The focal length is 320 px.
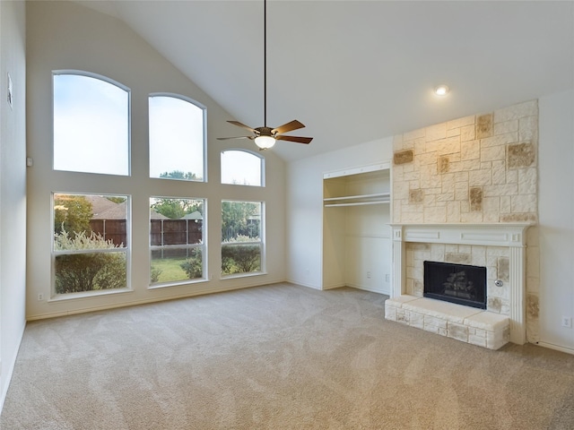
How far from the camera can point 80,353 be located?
3.71 meters

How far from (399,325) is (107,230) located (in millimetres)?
5094

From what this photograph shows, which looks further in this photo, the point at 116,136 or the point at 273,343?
the point at 116,136

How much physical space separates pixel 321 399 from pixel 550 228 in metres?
3.43

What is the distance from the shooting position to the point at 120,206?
19.0 feet

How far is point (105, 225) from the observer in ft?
18.5

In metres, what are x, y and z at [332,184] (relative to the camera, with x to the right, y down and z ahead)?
(1.00, -0.66, 7.09)

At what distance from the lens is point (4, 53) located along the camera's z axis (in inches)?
121

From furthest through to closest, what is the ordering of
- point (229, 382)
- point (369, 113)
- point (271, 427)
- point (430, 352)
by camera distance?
point (369, 113)
point (430, 352)
point (229, 382)
point (271, 427)

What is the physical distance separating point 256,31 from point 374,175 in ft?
11.5

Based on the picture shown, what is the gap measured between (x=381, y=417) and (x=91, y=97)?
20.6 feet

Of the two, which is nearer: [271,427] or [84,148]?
[271,427]

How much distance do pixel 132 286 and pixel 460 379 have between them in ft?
17.2

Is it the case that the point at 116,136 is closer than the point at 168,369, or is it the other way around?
the point at 168,369

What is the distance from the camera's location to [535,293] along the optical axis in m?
4.01

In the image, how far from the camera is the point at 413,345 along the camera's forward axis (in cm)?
391

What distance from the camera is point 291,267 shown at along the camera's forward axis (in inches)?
306

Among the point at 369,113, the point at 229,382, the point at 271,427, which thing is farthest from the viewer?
the point at 369,113

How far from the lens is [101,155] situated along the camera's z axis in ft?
18.3

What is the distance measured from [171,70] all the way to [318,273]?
514 centimetres

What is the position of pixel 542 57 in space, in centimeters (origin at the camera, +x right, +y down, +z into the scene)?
(282, -174, 354)

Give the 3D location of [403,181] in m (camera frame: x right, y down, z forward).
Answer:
(1.98, -0.57, 5.47)

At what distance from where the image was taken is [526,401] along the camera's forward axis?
2715mm
